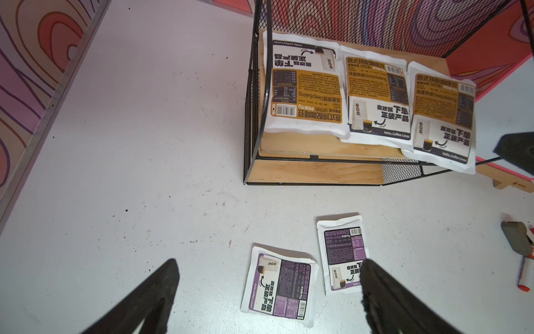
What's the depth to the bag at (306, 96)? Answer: 202 mm
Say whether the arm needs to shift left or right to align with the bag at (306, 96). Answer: right
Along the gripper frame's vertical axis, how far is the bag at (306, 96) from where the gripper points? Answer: up 58 mm
